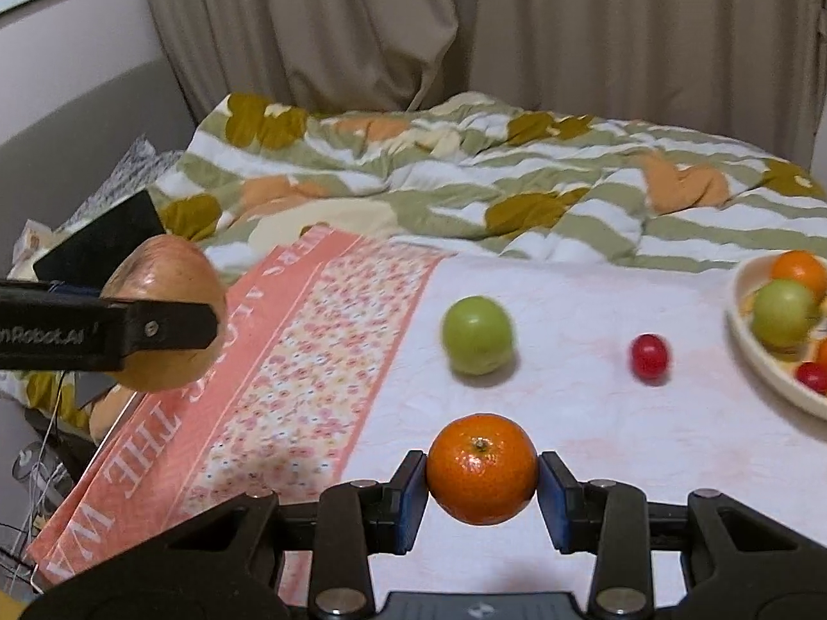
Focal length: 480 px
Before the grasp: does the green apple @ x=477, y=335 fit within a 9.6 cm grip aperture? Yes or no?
Yes.
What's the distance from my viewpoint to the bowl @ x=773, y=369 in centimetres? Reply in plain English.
It's roughly 28.5 cm from the lens.
